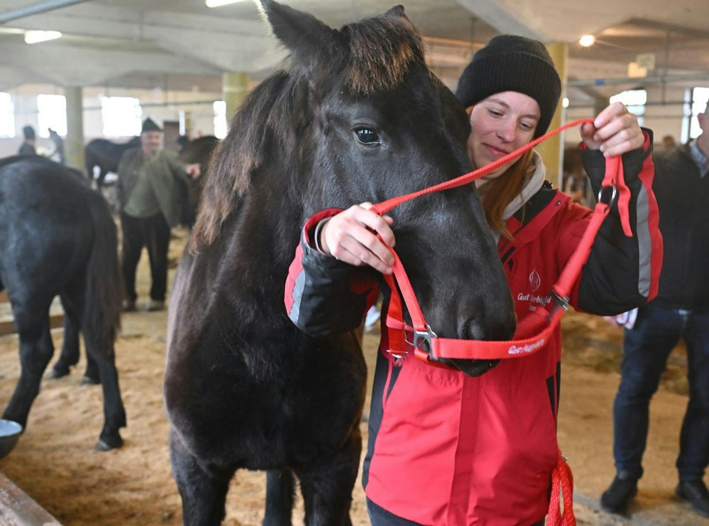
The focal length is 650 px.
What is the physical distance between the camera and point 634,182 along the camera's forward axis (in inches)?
47.2

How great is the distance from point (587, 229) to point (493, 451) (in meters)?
0.45

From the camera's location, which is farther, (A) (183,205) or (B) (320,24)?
(A) (183,205)

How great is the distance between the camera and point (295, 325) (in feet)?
4.45

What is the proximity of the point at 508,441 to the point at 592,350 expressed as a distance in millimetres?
4605

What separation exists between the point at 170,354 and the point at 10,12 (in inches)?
124

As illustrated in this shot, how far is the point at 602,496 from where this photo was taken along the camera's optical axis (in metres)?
2.93

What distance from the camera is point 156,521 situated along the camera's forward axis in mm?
2787

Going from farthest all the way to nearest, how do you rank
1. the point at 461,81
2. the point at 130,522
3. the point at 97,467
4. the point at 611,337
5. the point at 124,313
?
the point at 124,313, the point at 611,337, the point at 97,467, the point at 130,522, the point at 461,81

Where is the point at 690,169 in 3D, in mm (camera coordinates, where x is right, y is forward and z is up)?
(1482, 2871, 414)

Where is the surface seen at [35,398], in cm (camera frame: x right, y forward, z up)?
(-202, 414, -86)

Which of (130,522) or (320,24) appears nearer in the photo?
(320,24)

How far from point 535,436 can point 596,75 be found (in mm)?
10742

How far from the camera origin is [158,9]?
7141mm

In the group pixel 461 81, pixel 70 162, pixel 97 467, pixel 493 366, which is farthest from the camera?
pixel 70 162

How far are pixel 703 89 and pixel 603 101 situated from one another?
3339 millimetres

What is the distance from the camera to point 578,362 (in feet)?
17.3

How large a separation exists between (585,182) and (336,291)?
44.3 feet

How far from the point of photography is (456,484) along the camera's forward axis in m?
1.24

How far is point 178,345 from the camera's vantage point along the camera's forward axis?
166 centimetres

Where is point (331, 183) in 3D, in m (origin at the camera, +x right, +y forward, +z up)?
(-0.04, 1.19, 0.14)

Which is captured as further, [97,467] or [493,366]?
[97,467]

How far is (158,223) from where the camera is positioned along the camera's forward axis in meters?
6.92
